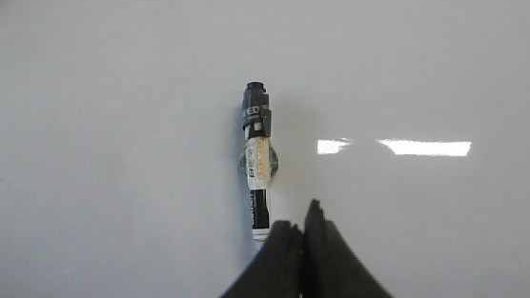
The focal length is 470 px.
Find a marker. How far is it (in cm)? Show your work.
Location: (255, 164)
Endpoints: (256, 82), (256, 245)
Size in the image = 245 - 82 = 163 px
Physical size ~ 12.3 cm
Depth = focal length * physical size / size in the image = 470 * 12.3 / 163 = 35.5 cm
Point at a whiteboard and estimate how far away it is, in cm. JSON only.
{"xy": [458, 46], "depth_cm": 38.1}
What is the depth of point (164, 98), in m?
0.37
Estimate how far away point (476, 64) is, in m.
0.38
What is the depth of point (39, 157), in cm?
35.9
